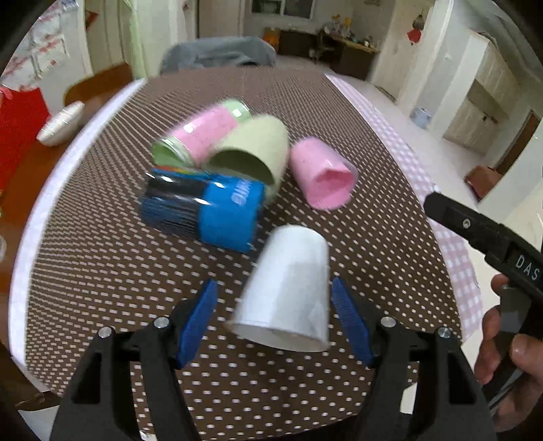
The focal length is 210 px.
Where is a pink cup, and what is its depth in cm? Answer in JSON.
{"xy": [332, 169], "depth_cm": 20.1}
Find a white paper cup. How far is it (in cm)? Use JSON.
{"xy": [281, 311], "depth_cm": 11.7}
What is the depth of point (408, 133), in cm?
200.9
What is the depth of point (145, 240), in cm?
19.7
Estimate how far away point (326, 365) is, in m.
0.153
